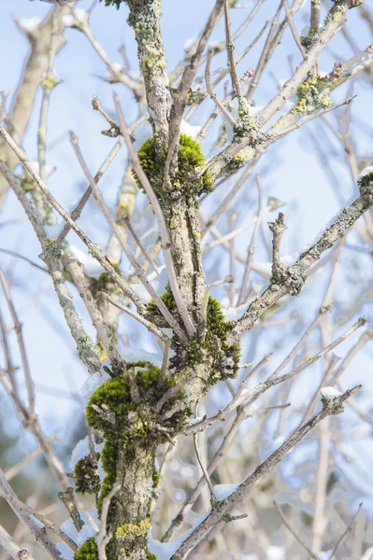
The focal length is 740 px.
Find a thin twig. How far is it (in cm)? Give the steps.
Location: (161, 228)
Endpoints: (116, 95), (193, 336)
Size in pixels = sqrt((193 - 116)^2 + (336 - 95)^2) = 253 px
Physical size: about 23.7 cm
Distance from the camera = focal length * physical size / size in pixels = 740 * 23.7 / 253 = 69.3 cm
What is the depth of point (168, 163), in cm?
76.8
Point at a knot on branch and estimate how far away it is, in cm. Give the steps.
Location: (203, 343)
Endpoints: (151, 301), (236, 374)
Size in pixels = sqrt((236 - 151)^2 + (374 - 301)^2) = 112 px
Physical size: about 12.1 cm
Distance from the camera = focal length * physical size / size in pixels = 740 * 12.1 / 112 = 79.9 cm
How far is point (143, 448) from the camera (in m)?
0.777
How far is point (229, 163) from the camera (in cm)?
85.1
